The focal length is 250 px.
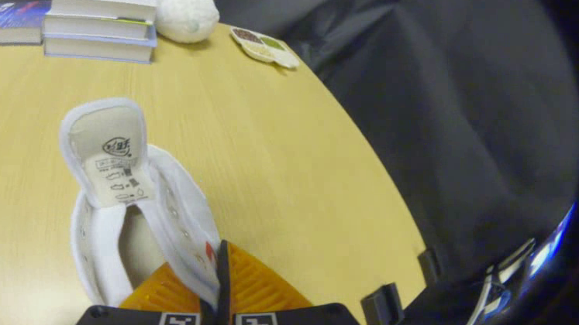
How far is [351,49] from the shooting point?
2.823ft

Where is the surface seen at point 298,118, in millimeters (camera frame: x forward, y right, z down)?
(423, 16, -85)

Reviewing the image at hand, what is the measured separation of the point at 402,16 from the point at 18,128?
1.126 meters

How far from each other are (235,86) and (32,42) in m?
0.341

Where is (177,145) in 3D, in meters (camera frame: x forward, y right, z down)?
(0.244, -0.115, -0.019)

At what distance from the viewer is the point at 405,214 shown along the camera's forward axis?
44.9 cm

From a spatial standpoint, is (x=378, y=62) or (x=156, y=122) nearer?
(x=156, y=122)

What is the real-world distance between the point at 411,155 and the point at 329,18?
1.963 feet

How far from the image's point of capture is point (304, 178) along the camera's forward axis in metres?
0.332

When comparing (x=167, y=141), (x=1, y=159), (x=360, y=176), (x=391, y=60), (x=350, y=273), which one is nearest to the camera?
(x=1, y=159)

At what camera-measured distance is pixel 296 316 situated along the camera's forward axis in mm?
74

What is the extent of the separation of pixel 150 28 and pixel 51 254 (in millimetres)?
380

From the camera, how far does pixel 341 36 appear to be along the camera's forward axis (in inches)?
31.42

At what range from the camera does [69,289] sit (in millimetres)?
105

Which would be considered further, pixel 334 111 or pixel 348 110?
pixel 348 110

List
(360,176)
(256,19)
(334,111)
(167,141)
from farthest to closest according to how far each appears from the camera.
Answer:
(256,19), (334,111), (360,176), (167,141)

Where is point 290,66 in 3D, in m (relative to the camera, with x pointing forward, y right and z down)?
(0.541, 0.012, -0.247)

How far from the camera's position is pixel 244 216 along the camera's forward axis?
0.793ft

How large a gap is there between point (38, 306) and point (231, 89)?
394mm

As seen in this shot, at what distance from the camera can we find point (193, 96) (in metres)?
0.309

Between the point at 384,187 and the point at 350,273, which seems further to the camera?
the point at 384,187

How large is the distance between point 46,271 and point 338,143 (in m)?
0.449

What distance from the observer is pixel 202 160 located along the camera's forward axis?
0.252 m
